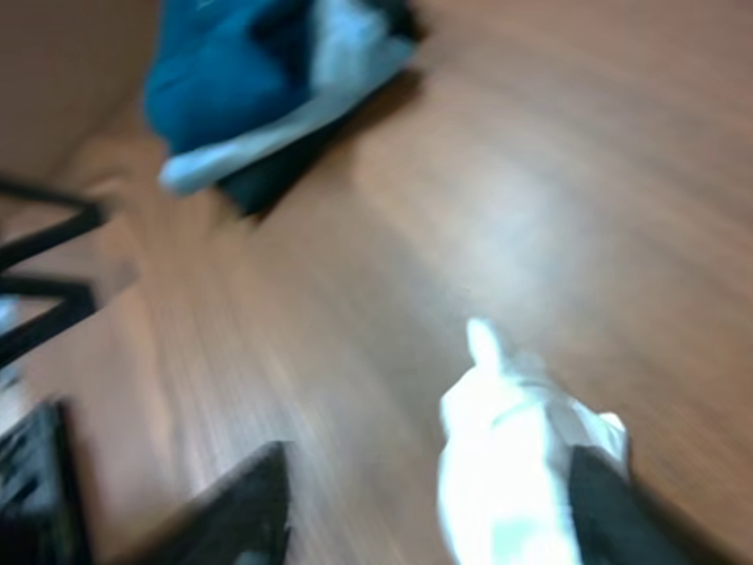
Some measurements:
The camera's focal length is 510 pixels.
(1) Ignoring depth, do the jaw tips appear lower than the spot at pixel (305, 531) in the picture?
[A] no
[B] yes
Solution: [A] no
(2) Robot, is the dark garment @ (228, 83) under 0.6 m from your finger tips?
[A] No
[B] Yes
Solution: [B] Yes
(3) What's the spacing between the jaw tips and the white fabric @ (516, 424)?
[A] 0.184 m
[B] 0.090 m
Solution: [A] 0.184 m
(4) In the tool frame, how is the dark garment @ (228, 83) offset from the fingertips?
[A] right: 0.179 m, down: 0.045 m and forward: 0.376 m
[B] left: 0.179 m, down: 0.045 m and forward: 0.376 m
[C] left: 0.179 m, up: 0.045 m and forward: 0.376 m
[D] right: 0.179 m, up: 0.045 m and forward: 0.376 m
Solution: [C] left: 0.179 m, up: 0.045 m and forward: 0.376 m
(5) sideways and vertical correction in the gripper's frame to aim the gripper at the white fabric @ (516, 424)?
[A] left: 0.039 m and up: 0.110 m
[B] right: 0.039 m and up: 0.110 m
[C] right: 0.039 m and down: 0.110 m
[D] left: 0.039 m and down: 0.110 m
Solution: [C] right: 0.039 m and down: 0.110 m
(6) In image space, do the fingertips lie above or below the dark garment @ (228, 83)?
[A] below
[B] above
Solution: [A] below
